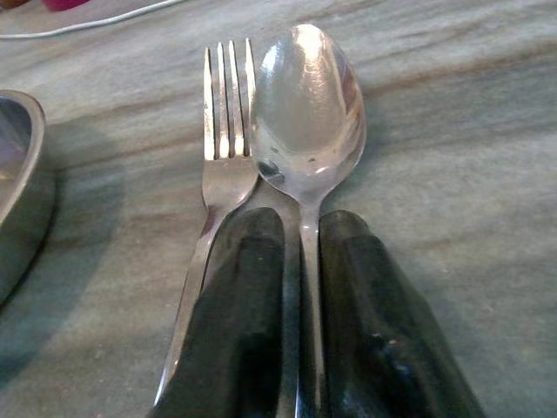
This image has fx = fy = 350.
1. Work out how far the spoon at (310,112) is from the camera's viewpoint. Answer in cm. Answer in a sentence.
From the look of it, the spoon at (310,112) is 12.0 cm from the camera.
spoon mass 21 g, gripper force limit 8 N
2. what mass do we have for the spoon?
21 g
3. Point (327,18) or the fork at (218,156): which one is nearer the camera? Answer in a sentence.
Between point (327,18) and the fork at (218,156), the lens is nearest to the fork at (218,156).
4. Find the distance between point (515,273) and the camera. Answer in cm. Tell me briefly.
The depth of point (515,273) is 8.0 cm.
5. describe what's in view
Two pieces of metal cutlery lie side by side on a grey, streaky surface, with the black gripper fingers reaching in from the bottom. Part of a metal container shows at the left edge, and a thin white cord runs across the top left corner.
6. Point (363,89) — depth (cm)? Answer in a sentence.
Seen from the camera, point (363,89) lies at a depth of 12.8 cm.
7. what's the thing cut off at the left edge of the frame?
a round metal container, like a bowl
